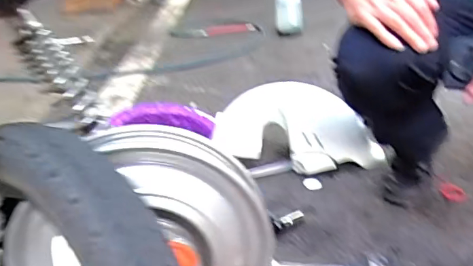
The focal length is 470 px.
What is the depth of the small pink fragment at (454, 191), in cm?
102.7
